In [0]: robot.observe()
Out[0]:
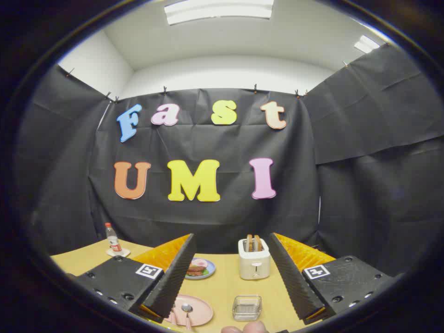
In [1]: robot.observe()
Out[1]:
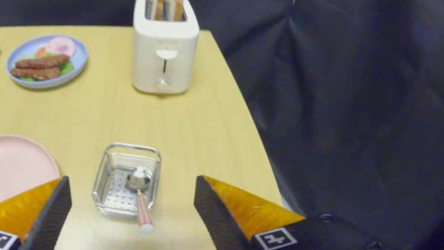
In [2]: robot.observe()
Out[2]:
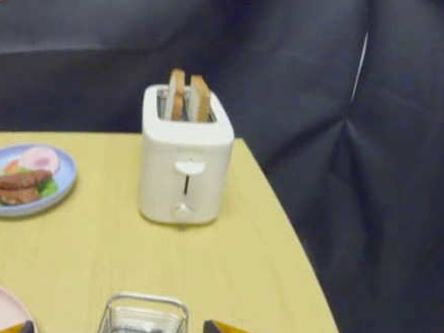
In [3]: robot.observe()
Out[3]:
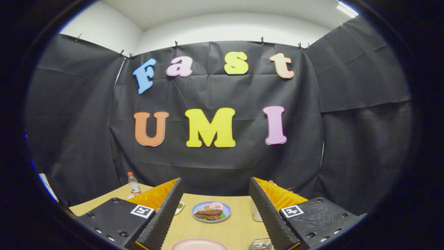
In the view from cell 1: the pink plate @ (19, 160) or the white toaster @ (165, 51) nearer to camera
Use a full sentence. Comparing the pink plate @ (19, 160) and the white toaster @ (165, 51), the smaller distance from the camera belongs to the pink plate.
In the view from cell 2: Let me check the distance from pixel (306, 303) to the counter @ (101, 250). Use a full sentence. The direct distance between pixel (306, 303) and the counter @ (101, 250) works out to 30.3 cm.
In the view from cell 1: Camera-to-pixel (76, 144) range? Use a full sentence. The z-distance from the camera to pixel (76, 144) is 37.9 cm.
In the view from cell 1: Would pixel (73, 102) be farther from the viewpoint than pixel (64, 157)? yes
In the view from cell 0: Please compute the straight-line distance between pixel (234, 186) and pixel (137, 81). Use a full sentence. The distance from pixel (234, 186) to pixel (137, 81) is 172.2 cm.
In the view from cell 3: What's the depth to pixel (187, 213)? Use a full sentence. Pixel (187, 213) has a depth from the camera of 52.0 cm.
